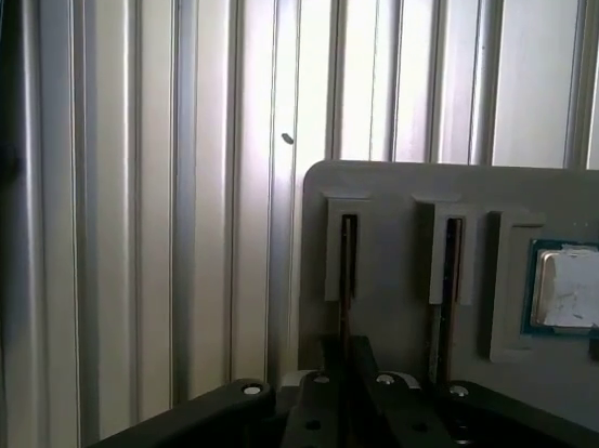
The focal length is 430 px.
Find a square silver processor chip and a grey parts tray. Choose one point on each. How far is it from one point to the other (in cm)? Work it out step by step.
Square silver processor chip: at (577, 278), depth ≈ 15.7 cm
Grey parts tray: at (597, 381), depth ≈ 17.3 cm
Difference across the image ≈ 4.7 cm
Depth difference = 17.3 - 15.7 = 1.6 cm
Straight-line distance = √(difference across the image² + depth difference²) = √(4.7² + 1.6²) = 5.0 cm
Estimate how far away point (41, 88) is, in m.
0.168
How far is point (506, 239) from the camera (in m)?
0.158
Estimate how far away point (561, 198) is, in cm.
16.4
